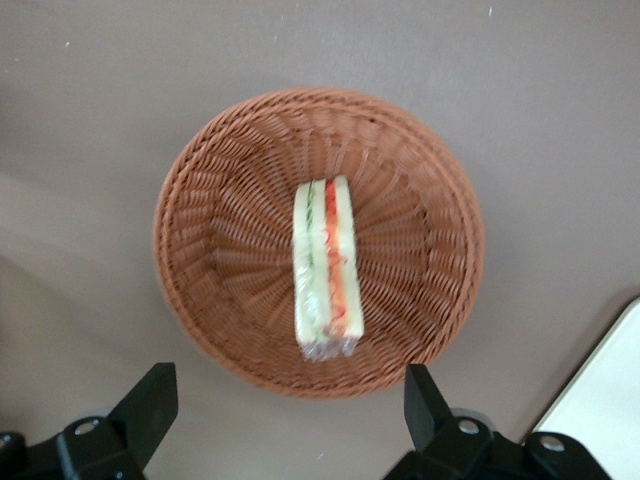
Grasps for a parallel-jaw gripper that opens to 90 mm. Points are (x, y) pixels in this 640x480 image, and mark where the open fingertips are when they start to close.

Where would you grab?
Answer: [[283, 315], [380, 304]]

